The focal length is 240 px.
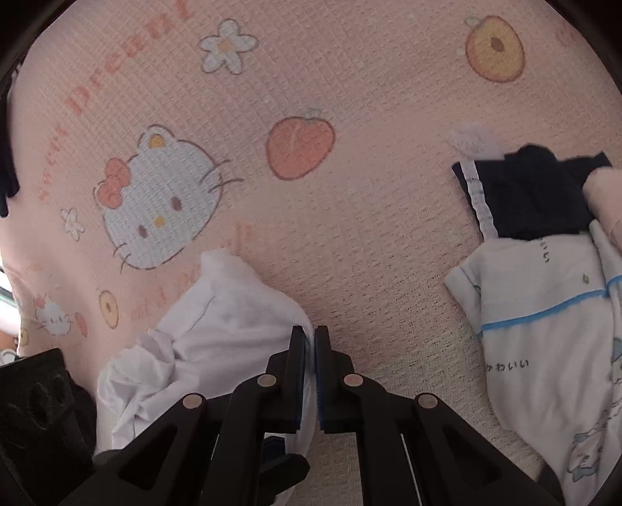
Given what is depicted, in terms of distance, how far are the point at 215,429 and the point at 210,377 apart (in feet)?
0.271

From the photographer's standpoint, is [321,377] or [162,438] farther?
[321,377]

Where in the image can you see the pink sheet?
[350, 175]

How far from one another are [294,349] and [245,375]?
0.184ft

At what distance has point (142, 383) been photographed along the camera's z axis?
14.7cm

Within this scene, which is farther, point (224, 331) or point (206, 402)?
point (224, 331)

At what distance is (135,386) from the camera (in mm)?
147

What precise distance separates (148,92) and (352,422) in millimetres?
267

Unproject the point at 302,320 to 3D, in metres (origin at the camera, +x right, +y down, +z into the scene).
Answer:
(-0.003, 0.029, 0.127)

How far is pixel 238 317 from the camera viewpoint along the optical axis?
145 millimetres

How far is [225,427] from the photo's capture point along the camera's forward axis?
54 mm

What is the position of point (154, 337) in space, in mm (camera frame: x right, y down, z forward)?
(-133, 61, 169)

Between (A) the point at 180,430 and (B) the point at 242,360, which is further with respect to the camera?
(B) the point at 242,360

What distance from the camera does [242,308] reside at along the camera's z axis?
0.144 m

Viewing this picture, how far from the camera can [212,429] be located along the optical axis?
0.201 ft

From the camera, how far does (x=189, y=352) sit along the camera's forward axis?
14.9 cm

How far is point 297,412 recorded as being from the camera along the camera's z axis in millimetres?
69

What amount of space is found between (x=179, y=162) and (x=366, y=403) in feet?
0.750
